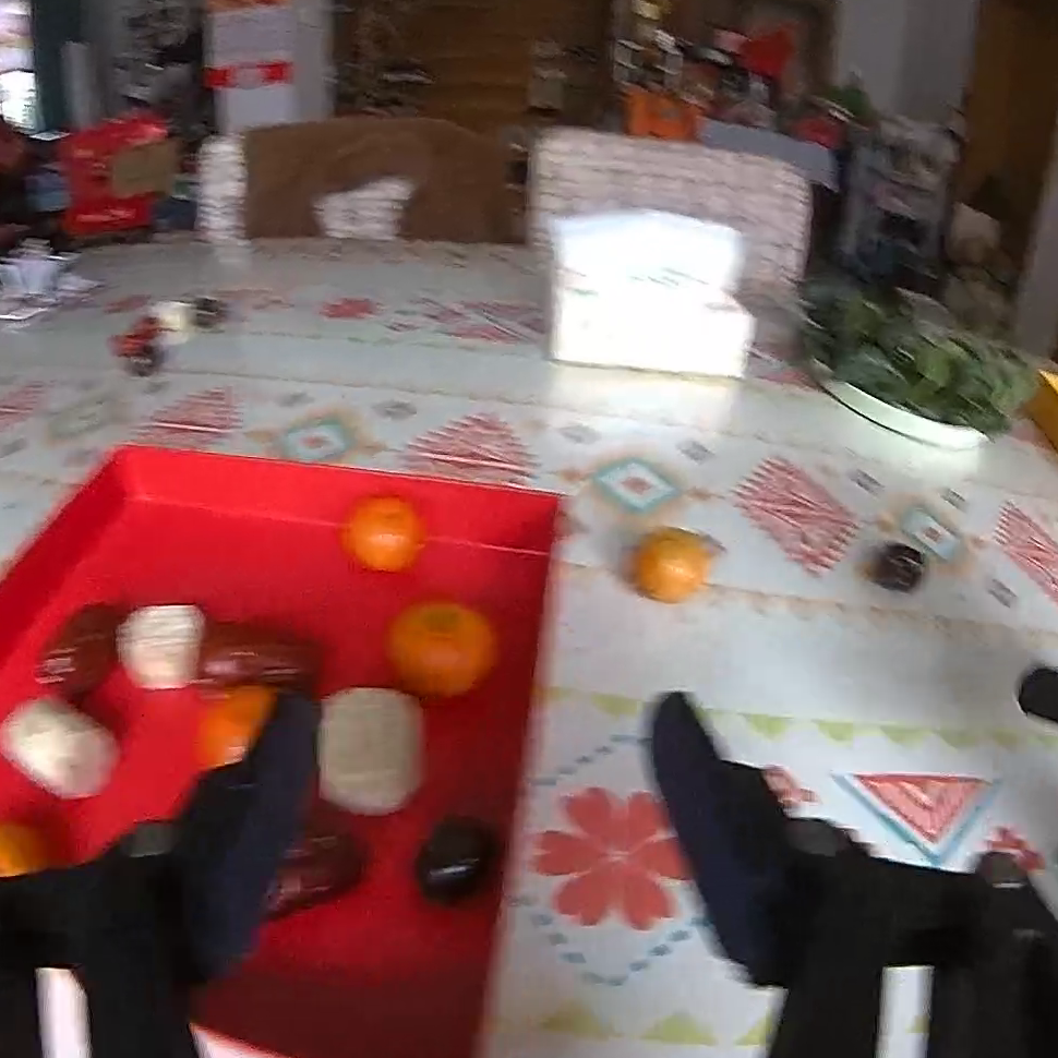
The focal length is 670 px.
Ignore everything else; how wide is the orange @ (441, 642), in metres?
That'd be about 0.038 m.
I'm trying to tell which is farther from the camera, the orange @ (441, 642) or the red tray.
The orange, by depth.
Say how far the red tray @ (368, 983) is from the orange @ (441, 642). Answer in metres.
The distance is about 0.115 m.
